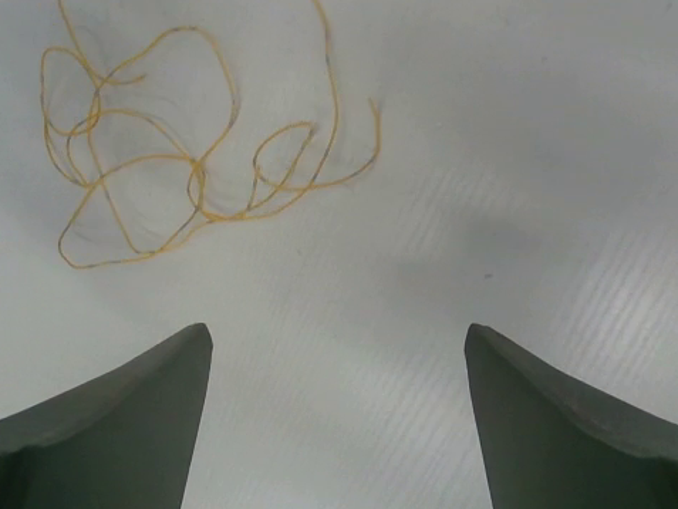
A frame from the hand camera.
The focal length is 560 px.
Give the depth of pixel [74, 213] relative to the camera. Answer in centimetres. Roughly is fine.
35 cm
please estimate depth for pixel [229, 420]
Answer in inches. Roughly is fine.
13 in
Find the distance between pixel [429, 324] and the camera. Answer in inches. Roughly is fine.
11 in
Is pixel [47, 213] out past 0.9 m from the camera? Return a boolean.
False
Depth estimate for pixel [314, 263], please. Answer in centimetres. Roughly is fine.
30 cm
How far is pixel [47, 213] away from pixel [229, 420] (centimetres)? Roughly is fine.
18 cm
